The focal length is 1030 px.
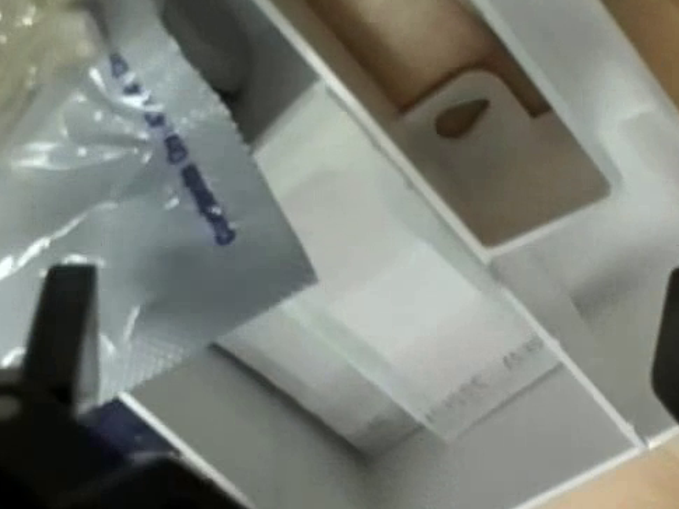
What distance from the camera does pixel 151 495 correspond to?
9.1cm

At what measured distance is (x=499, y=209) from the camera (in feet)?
0.705

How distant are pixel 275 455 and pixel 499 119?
0.285 ft

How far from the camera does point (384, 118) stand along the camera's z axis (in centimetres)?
19.8

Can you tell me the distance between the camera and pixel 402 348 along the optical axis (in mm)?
237

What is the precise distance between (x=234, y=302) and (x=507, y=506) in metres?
0.098

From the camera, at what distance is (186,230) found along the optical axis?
0.575 ft

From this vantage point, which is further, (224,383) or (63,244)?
(224,383)

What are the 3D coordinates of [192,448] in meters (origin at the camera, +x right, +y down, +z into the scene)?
(-0.031, 0.040, 0.213)

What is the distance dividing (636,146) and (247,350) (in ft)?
0.305

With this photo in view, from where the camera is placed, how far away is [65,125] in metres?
0.170

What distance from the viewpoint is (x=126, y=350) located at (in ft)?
0.593

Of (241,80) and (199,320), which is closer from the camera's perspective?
(199,320)

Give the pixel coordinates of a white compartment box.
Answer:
(289, 448)

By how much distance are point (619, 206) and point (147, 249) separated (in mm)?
98

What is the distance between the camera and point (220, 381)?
22.7cm

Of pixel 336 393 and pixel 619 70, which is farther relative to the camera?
pixel 336 393

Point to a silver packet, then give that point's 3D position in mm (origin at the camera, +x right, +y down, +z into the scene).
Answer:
(192, 246), at (-25, -1, 176)

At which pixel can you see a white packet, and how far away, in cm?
(415, 318), 23.2 cm

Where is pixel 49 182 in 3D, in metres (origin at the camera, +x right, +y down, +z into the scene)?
(-0.051, -0.012, 0.174)
